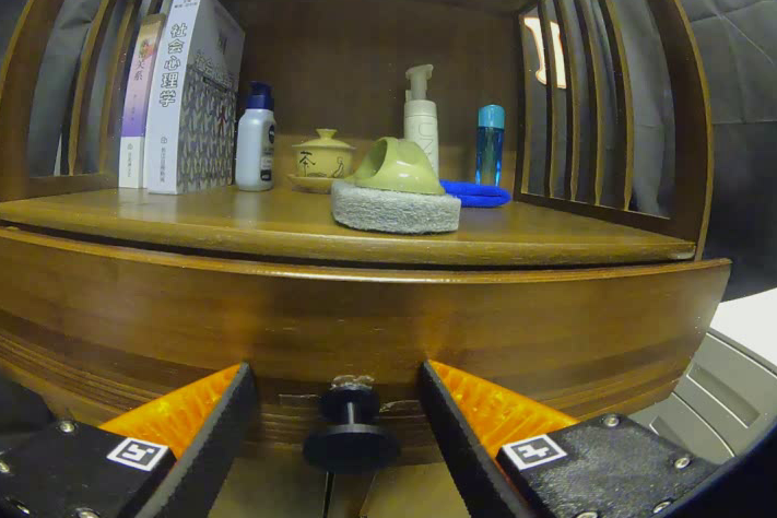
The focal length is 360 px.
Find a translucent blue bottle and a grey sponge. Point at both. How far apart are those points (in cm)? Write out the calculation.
Translucent blue bottle: pixel (489, 114), depth ~ 40.5 cm
Grey sponge: pixel (367, 210), depth ~ 19.0 cm
Offset across the image ~ 22.7 cm
Depth offset = 40.5 - 19.0 = 21.5 cm
Total distance = sqrt(offset across the image**2 + depth offset**2) = sqrt(22.7**2 + 21.5**2) = 31.3 cm
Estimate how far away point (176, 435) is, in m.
0.082
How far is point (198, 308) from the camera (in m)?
0.144
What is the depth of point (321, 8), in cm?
47.8
